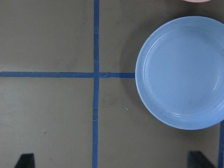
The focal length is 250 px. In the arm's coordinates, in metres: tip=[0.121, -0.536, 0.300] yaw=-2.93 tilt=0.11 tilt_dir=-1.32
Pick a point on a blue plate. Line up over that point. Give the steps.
Blue plate: at (192, 72)
Spot straight below the gripper: (98, 98)
Gap right in the picture ≈ 0.173 m
Gap up in the picture ≈ 0.045 m
Picture right, in the arm's axes = (cos(yaw), sin(yaw)) = (cos(-2.93), sin(-2.93)) = (-0.978, -0.210)
Picture up, in the arm's axes = (-sin(yaw), cos(yaw)) = (0.210, -0.978)
Move = gap right × picture right + gap up × picture up = 0.173 × (-0.978, -0.210) + 0.045 × (0.210, -0.978) = (-0.160, -0.080) m
Target = tip + move = (0.121, -0.536) + (-0.160, -0.080) = (-0.039, -0.616) m
Length of the move = √((-0.160)² + (-0.080)²) = 0.179 m
Lined up to begin with (within 0.02 m)? 0.179 ≥ 0.02, so no
